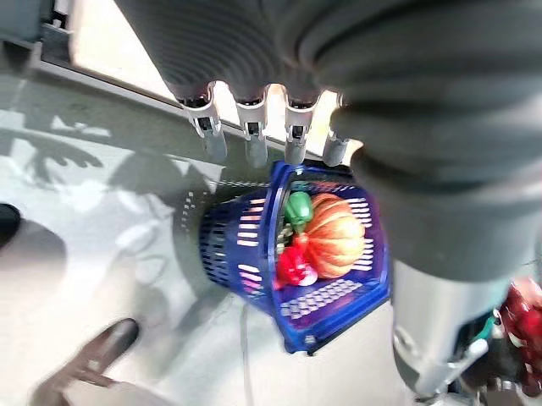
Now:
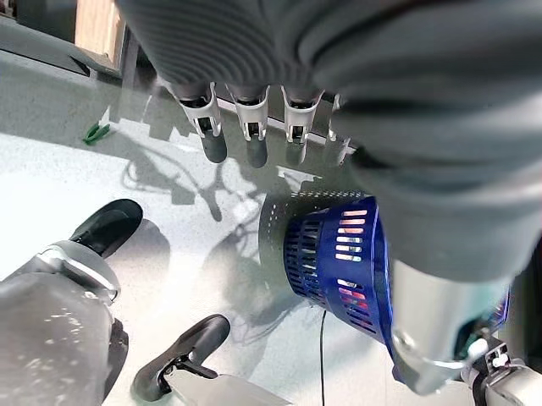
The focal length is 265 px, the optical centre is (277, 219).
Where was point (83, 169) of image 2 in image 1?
out of view
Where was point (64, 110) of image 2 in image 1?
out of view
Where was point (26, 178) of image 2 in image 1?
out of view
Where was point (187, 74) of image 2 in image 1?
on the gripper
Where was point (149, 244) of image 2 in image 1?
[41, 250]
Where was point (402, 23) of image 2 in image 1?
on the gripper
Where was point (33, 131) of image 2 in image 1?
out of view
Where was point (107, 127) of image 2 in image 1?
out of view
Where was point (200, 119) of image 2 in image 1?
on the gripper
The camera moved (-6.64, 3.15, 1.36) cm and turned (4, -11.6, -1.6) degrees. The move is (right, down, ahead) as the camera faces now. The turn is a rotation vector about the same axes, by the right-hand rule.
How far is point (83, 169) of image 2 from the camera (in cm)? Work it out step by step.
In image 1: out of view, so can't triangulate
Estimated depth: about 49.5 cm
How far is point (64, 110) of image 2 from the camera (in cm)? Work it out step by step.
In image 1: out of view, so can't triangulate
Estimated depth: about 47.8 cm
